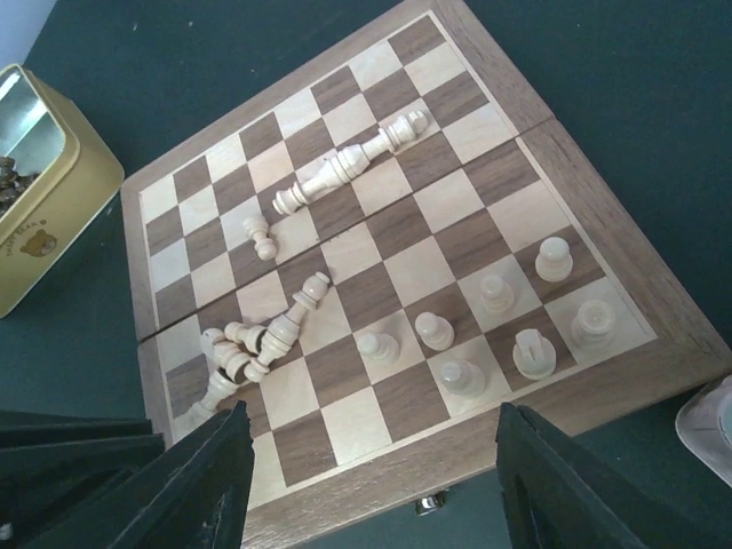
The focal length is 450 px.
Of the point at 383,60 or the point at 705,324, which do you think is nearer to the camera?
the point at 705,324

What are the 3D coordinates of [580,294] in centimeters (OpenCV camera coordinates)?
(10.0, 0.9, 20.3)

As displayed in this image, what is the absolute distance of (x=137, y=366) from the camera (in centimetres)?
32.0

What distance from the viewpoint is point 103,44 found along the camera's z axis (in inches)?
19.42

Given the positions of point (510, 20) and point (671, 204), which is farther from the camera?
point (510, 20)

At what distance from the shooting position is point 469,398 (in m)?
0.21

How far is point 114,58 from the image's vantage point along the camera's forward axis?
1.552ft

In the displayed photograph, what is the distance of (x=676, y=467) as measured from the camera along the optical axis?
7.49 inches

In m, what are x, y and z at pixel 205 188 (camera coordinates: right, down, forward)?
(-0.111, -0.062, 0.318)

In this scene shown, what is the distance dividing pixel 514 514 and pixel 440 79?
0.25 meters

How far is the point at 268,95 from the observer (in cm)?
32.6

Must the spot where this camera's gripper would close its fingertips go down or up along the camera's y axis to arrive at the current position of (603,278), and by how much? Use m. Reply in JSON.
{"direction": "up", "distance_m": 0.032}

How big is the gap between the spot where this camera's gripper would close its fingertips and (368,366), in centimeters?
13.6

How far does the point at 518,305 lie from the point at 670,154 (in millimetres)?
118

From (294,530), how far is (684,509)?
173 millimetres

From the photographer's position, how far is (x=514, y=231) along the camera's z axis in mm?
224

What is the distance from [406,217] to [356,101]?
0.10 metres

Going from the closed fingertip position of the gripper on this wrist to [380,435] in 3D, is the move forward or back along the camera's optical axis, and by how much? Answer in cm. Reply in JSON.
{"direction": "forward", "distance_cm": 12.2}

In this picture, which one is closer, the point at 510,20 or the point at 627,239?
the point at 627,239

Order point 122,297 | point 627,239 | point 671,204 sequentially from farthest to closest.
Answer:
point 122,297 > point 671,204 > point 627,239

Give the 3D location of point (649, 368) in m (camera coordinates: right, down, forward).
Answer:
(0.120, 0.039, 0.184)

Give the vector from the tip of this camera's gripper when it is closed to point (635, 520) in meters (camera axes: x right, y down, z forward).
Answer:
(0.029, -0.004, -0.043)

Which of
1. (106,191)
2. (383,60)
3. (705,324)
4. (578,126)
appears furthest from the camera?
(106,191)

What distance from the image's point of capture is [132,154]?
0.40 meters

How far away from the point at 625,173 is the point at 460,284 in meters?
0.11

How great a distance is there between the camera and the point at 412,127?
0.25 m

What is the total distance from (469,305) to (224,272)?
0.15 m
